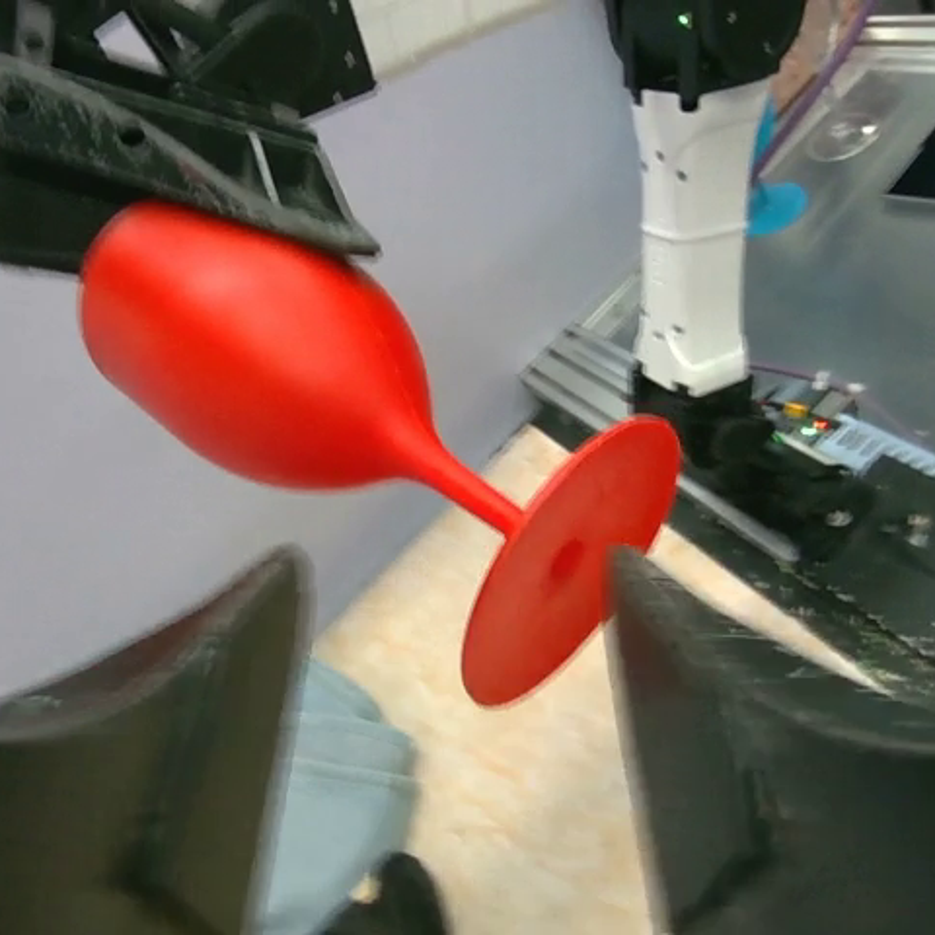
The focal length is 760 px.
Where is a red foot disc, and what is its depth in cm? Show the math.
Pixel: (544, 598)
Endpoints: (481, 705), (652, 419)
Span in pixels = sqrt((652 - 481)^2 + (705 - 419)^2) = 333 px
True span ≈ 7.0 cm
Distance = focal length * true span / span in pixels = 760 * 7.0 / 333 = 16.0 cm
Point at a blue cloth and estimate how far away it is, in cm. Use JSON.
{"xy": [349, 799], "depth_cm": 64.1}
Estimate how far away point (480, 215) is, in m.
0.772
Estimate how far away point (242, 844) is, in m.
0.110
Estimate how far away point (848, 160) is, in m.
0.786
